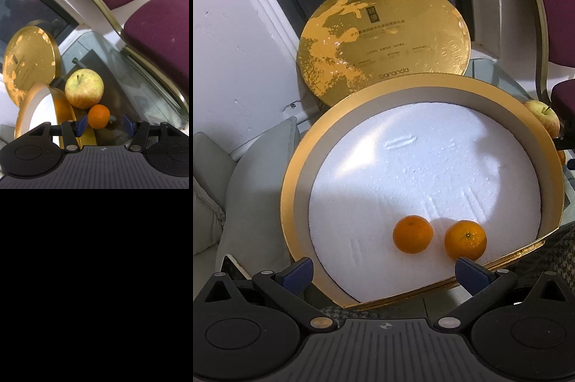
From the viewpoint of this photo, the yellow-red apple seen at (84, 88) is 7 in away.
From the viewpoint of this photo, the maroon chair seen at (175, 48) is 6 in away.
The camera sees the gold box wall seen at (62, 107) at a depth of 7 in.
